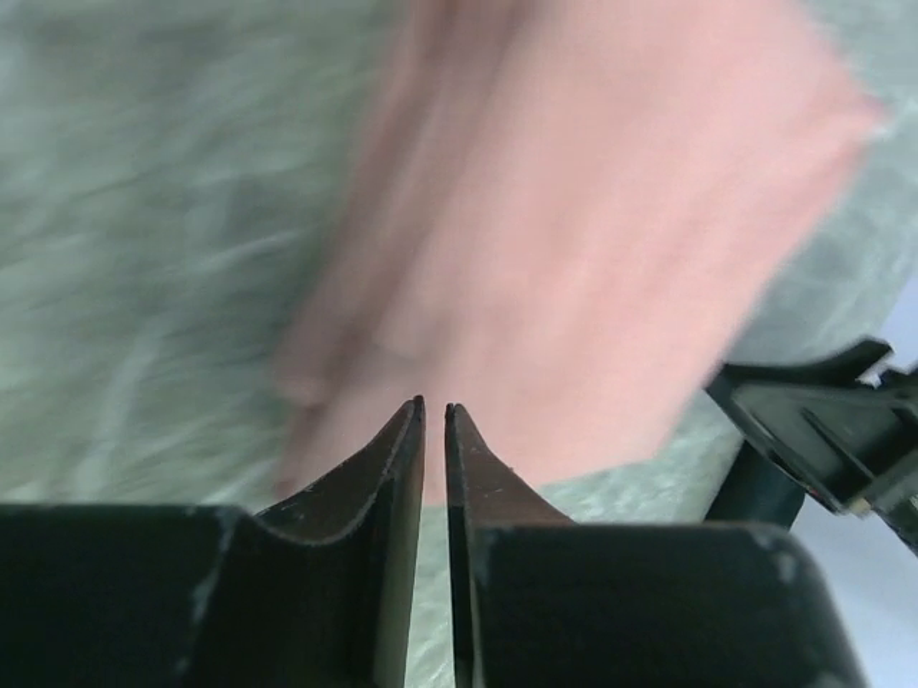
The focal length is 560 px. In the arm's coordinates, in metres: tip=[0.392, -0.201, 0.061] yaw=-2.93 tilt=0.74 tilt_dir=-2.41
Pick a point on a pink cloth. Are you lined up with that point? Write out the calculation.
Pink cloth: at (591, 175)
Where the gripper would land if it went straight down: (347, 341)
Offset right in the picture ≈ 0.095 m
Offset up in the picture ≈ 0.042 m
Picture right, in the arm's axes = (cos(yaw), sin(yaw)) = (cos(-2.93), sin(-2.93)) = (-0.978, -0.210)
Picture up, in the arm's axes = (-sin(yaw), cos(yaw)) = (0.210, -0.978)
Move = offset right × picture right + offset up × picture up = 0.095 × (-0.978, -0.210) + 0.042 × (0.210, -0.978) = (-0.084, -0.061) m
Target = tip + move = (0.392, -0.201) + (-0.084, -0.061) = (0.308, -0.262) m
Length of the move = √((-0.084)² + (-0.061)²) = 0.104 m
Lined up (within 0.02 m)? 0.104 ≥ 0.02, so no
